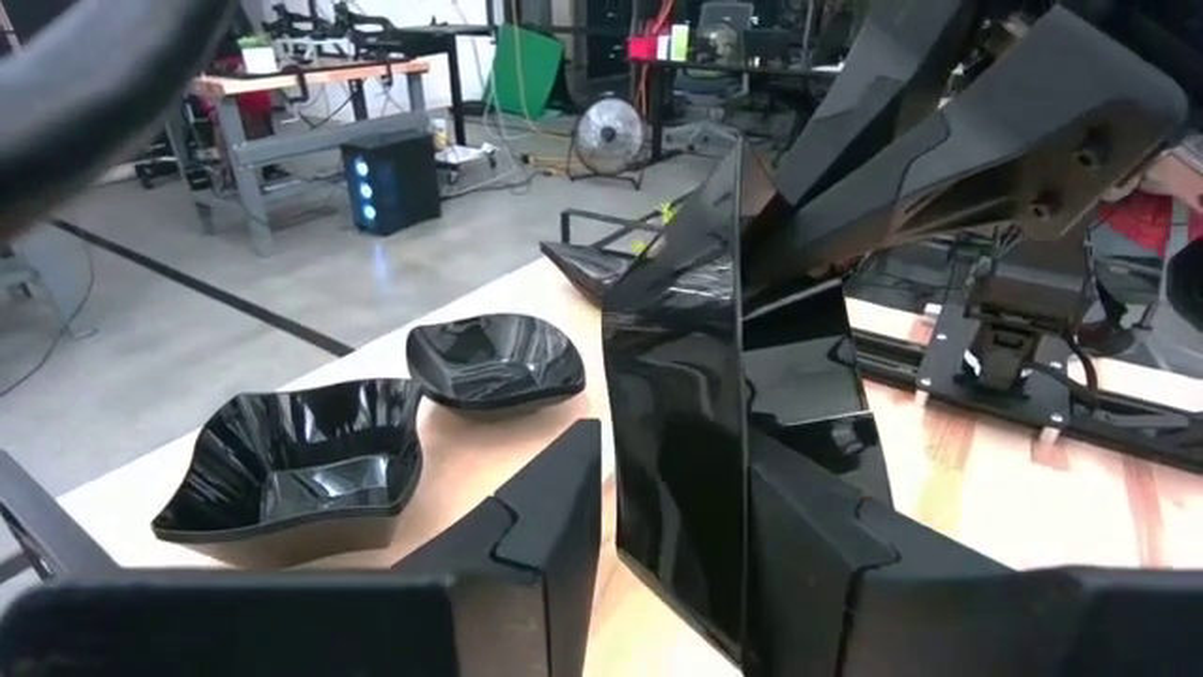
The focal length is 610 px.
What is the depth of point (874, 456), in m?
0.133
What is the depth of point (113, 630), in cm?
3.6
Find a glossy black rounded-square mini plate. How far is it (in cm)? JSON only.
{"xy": [294, 491], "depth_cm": 25.7}
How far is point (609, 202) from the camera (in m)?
3.832
